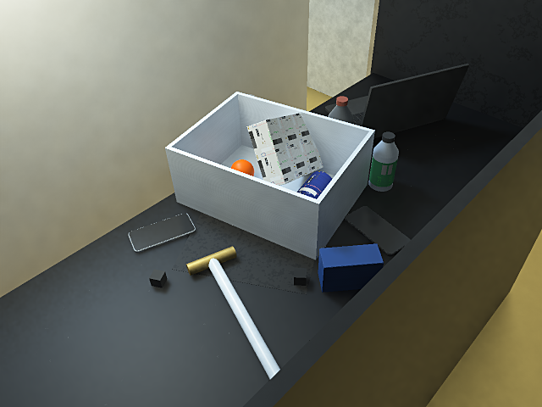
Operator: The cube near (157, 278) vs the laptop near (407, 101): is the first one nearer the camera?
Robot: Yes.
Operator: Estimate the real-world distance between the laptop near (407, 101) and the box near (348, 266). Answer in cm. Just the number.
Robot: 61.0
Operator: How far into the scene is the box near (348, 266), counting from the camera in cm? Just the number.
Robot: 93.2
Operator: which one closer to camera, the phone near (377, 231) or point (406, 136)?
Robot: phone near (377, 231)
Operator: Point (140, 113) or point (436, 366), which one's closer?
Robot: point (436, 366)
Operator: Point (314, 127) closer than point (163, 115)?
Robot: Yes.
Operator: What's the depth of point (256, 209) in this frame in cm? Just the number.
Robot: 105.2
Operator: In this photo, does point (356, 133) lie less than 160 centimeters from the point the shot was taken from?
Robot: Yes.
